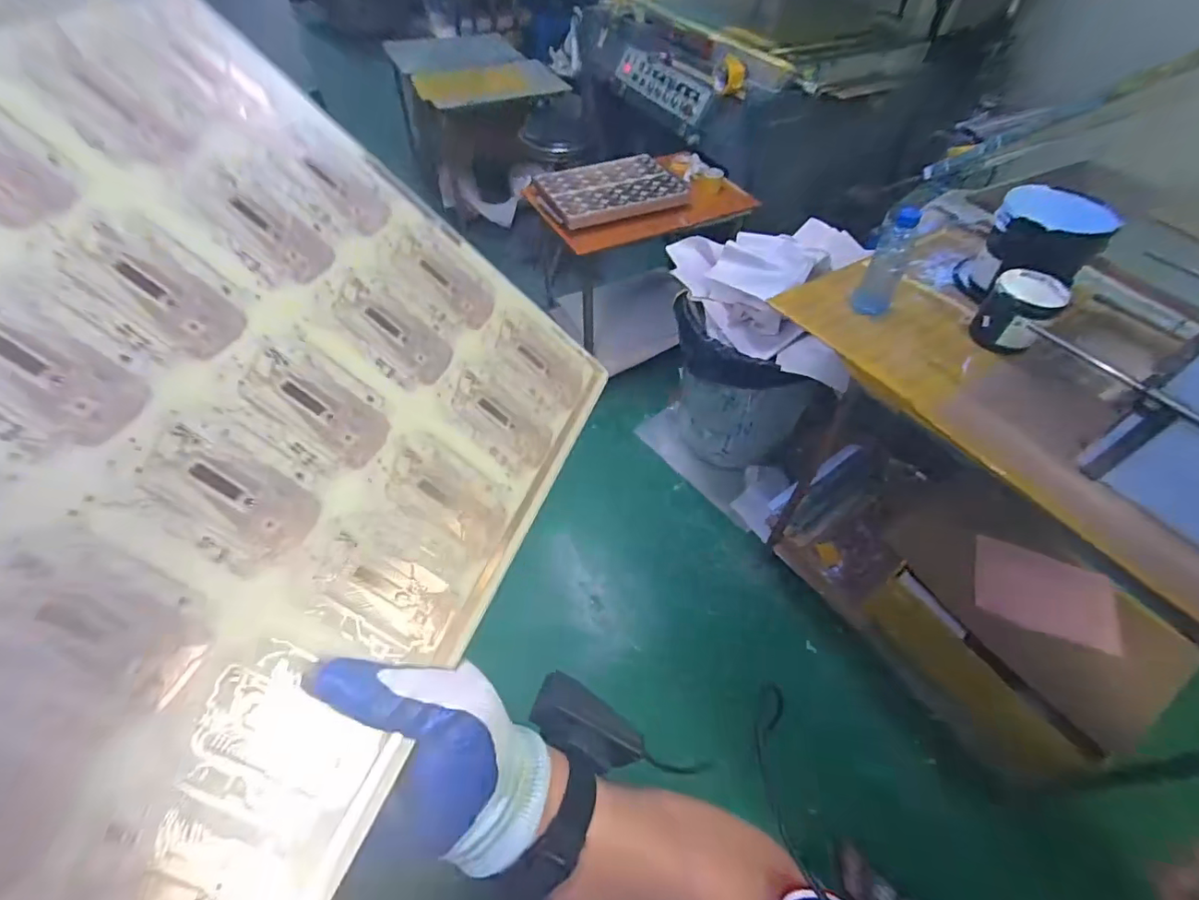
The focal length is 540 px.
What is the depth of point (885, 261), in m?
1.06
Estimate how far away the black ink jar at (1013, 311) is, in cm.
105.4
